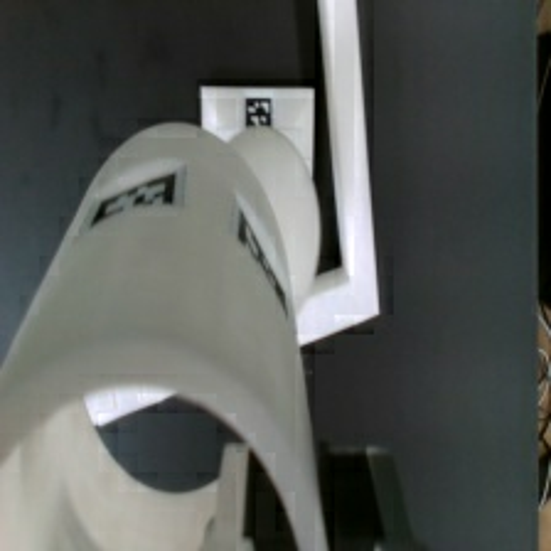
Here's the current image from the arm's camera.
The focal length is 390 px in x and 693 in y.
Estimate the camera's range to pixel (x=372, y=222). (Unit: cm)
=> 32.3 cm
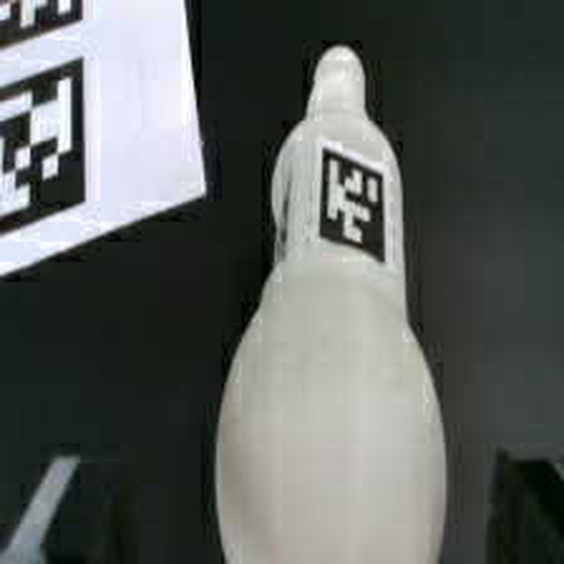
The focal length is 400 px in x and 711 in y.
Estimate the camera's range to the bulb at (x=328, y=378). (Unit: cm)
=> 8.4 cm
